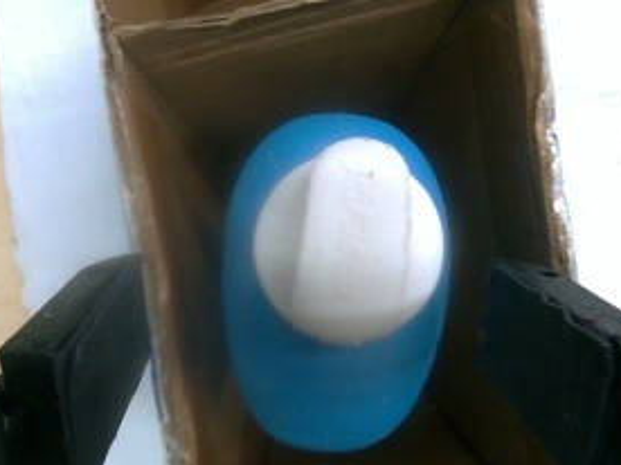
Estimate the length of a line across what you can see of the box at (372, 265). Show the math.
Real size: about 8.3 cm
Endpoints: (147, 293), (566, 241)
Size in pixels = sqrt((566 - 147)^2 + (293 - 241)^2) = 422 px
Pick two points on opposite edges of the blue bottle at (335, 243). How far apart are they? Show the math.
Real size: about 7.7 cm
Endpoints: (335, 115), (335, 450)
Size in pixels = 450 - 115 = 335 px
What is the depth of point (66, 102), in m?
0.292
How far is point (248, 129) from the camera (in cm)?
19.0
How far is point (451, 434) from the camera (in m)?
0.192
